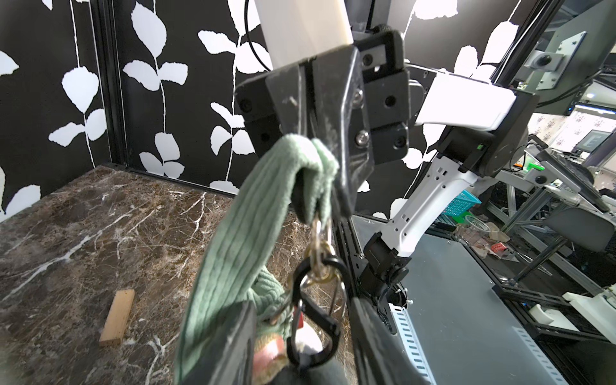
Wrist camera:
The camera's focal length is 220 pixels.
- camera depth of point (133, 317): 34.9 cm
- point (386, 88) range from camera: 12.3 cm
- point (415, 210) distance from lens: 40.5 cm
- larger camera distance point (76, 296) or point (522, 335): point (522, 335)
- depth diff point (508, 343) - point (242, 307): 45.2 cm
